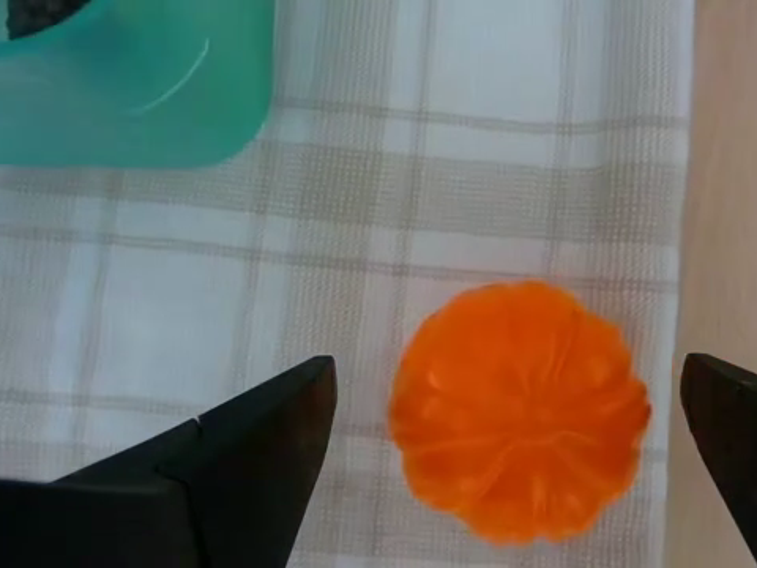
point-to-point distance the orange pumpkin seen at [519, 406]–the checked cloth seen at [147, 316]:
9 centimetres
farther from lens, the orange pumpkin or the checked cloth:
the checked cloth
object width the orange pumpkin:
5 centimetres
